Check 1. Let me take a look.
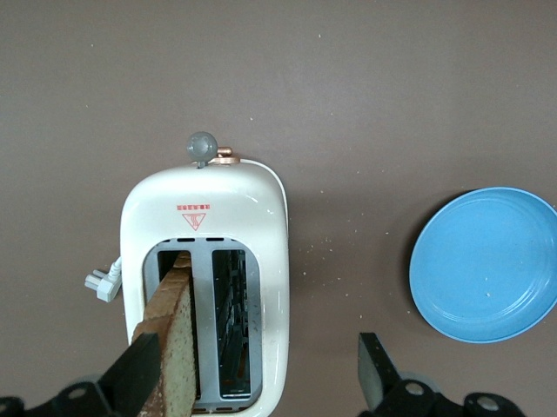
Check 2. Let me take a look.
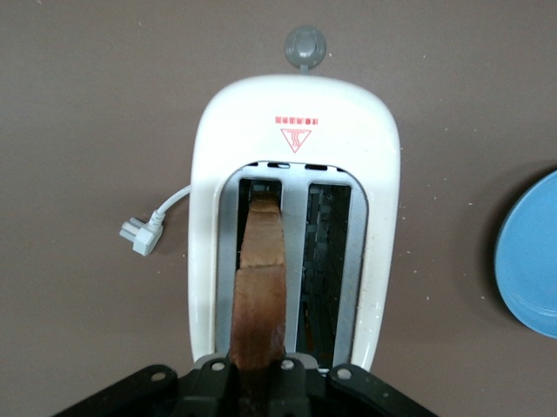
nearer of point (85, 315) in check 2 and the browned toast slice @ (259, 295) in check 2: the browned toast slice @ (259, 295) in check 2
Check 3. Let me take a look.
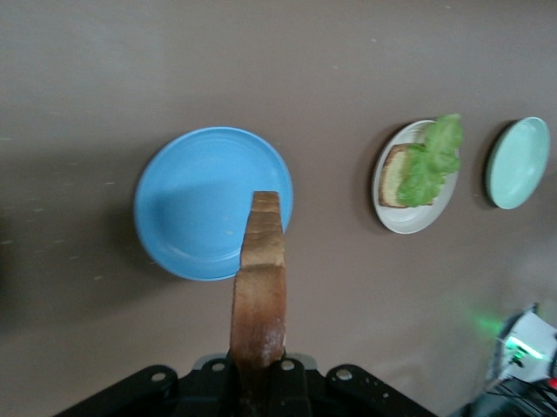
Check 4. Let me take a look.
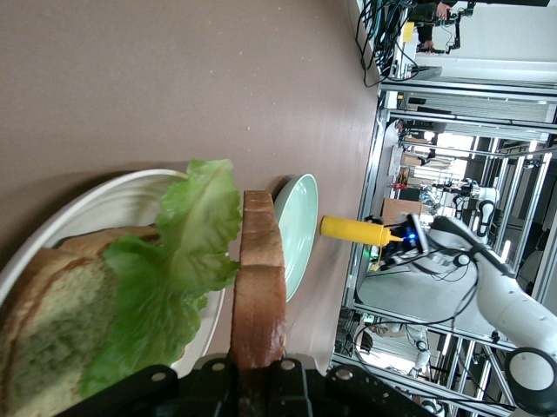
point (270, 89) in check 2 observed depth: 18.8 cm
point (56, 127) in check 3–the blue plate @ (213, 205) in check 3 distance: 18.9 cm
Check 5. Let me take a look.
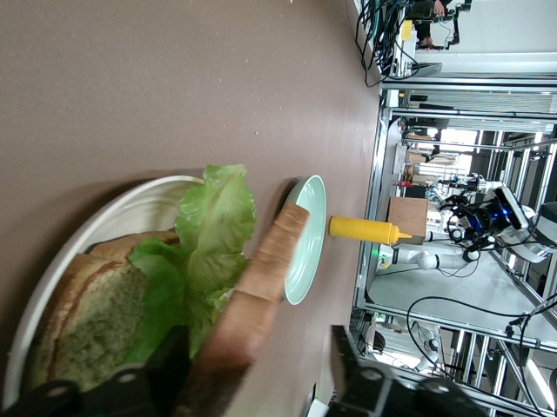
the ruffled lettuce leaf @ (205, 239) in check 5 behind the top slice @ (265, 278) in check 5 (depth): 5.9 cm
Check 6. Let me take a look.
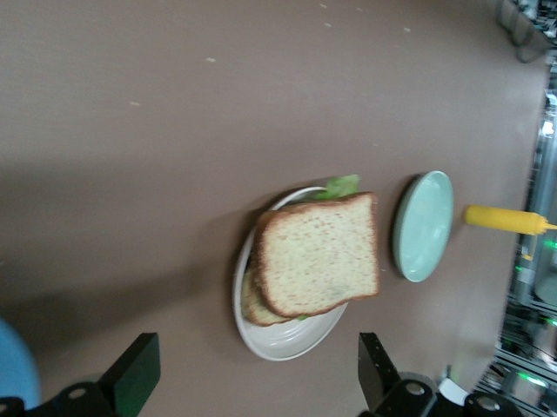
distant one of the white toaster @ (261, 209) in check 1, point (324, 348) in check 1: point (324, 348) in check 1
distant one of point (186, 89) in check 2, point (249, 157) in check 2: point (186, 89) in check 2
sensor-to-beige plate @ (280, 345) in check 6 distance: 39.2 cm
